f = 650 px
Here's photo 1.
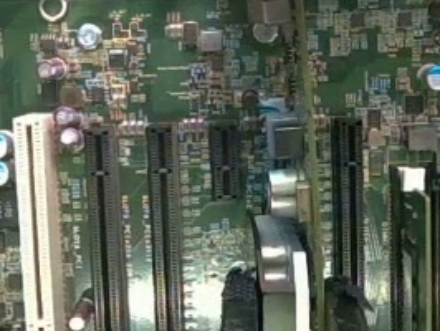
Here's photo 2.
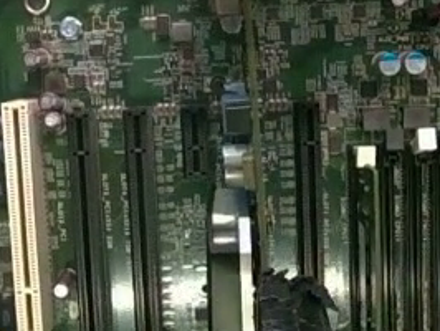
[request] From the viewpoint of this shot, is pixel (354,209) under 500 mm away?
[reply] Yes.
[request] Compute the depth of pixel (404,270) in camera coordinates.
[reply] ~247 mm.
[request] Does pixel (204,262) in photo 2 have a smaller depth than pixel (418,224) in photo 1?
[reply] No.
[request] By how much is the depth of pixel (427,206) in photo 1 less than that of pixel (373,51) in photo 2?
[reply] 32 mm.
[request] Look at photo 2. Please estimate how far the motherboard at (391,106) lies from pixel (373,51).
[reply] ~21 mm.
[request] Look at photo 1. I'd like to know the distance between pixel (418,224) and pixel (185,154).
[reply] ~79 mm.
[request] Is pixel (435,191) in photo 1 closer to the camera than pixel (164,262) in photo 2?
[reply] Yes.
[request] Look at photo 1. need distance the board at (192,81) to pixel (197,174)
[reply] ~31 mm.
